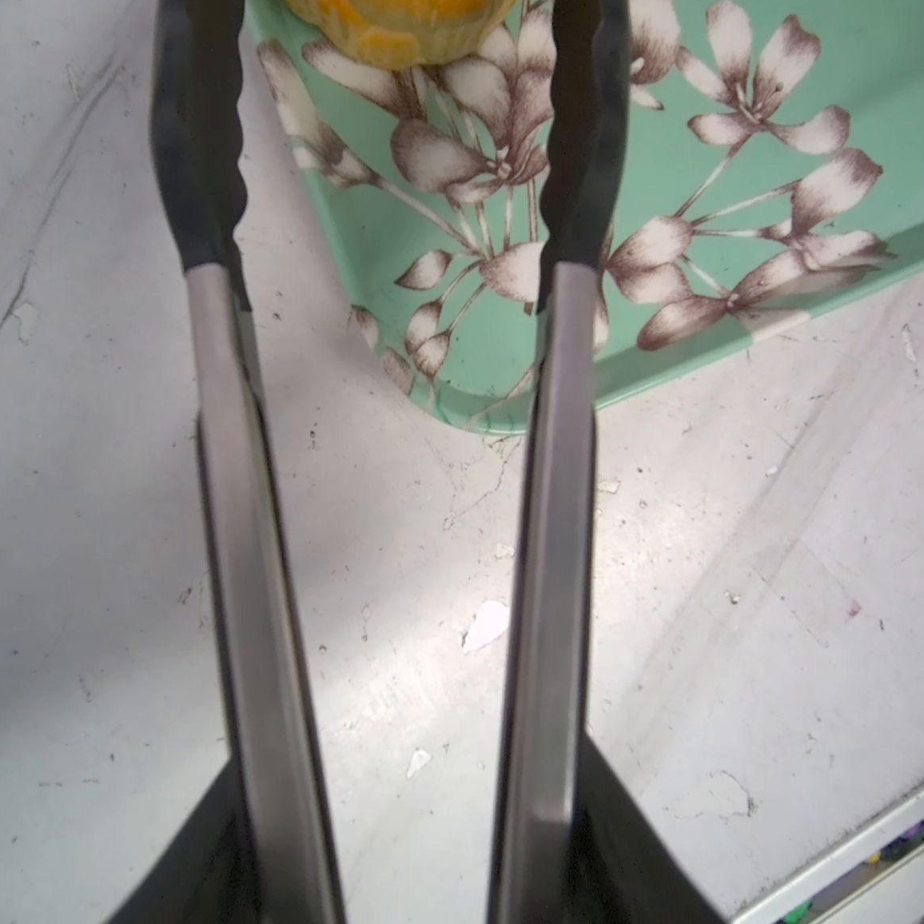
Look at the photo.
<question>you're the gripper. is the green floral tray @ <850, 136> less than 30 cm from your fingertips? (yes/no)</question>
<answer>yes</answer>
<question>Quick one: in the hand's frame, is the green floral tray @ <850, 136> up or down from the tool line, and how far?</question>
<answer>up by 9.1 cm</answer>
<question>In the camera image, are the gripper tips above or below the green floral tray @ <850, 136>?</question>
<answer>below</answer>
